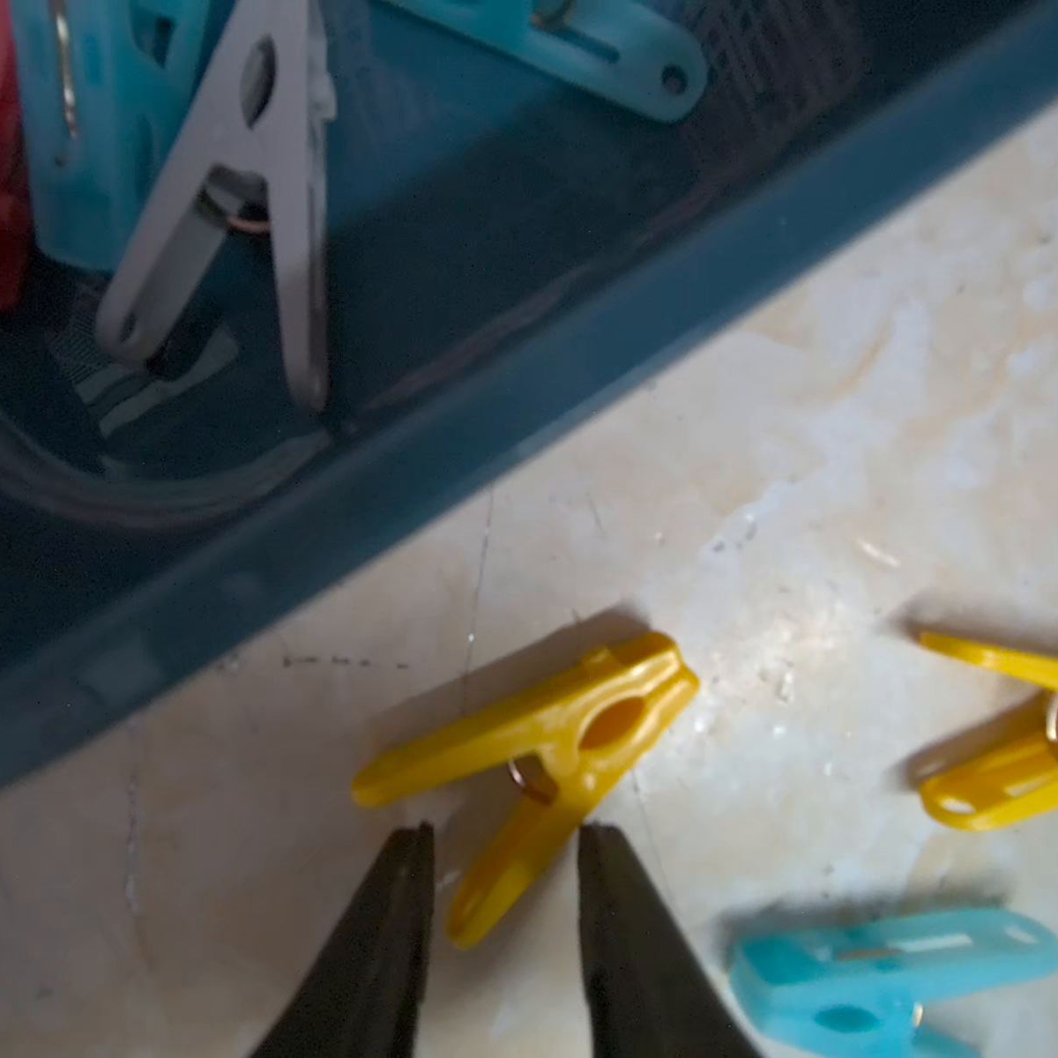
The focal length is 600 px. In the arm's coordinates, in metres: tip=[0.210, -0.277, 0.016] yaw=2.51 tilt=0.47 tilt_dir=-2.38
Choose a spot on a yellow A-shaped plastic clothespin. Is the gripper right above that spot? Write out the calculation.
Yellow A-shaped plastic clothespin: pixel (552, 733)
Spot straight below the gripper: (501, 858)
Error right in the image ≈ 0.007 m
Error up in the image ≈ 0.019 m
Image right, in the arm's axes = (cos(yaw), sin(yaw)) = (cos(2.51), sin(2.51)) = (-0.807, 0.590)
Image up, in the arm's axes = (-sin(yaw), cos(yaw)) = (-0.590, -0.807)
Move = error right · image right + error up · image up = 0.007 · (-0.807, 0.590) + 0.019 · (-0.590, -0.807) = (-0.017, -0.011) m
Goal = tip + move = (0.210, -0.277) + (-0.017, -0.011) = (0.193, -0.288) m
Distance to move = √((-0.017)² + (-0.011)²) = 0.02025 m
Lined up (within 0.02 m)? 0.02025 ≥ 0.02, so no
